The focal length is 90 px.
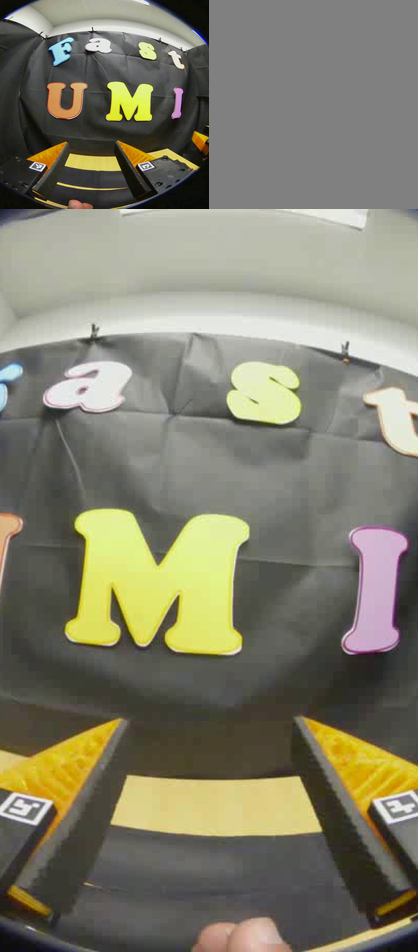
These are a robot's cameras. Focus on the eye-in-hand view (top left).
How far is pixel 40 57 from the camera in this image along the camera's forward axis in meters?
0.592

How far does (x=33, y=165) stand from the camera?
4.3 centimetres

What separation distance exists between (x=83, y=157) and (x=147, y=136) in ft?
1.694

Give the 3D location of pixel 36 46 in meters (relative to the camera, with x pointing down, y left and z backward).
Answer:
(-0.674, 0.639, -0.554)

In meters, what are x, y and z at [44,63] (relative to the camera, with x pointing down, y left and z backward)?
(-0.411, 0.497, -0.604)

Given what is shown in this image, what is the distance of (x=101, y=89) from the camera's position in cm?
63.1

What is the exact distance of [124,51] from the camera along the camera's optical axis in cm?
64.6

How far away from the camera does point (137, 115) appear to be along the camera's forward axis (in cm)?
61.2

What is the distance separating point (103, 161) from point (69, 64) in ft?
2.824

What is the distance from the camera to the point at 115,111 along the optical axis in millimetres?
605

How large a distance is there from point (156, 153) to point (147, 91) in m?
0.583

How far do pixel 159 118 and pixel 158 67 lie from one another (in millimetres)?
472

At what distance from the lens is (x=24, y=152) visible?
0.486 metres

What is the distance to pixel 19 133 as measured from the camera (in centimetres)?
50.1

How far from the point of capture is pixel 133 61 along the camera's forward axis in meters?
0.644

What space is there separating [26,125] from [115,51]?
3.365 feet

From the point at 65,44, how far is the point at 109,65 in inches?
18.55

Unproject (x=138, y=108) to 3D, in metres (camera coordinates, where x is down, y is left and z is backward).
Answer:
(0.027, -0.238, -0.617)
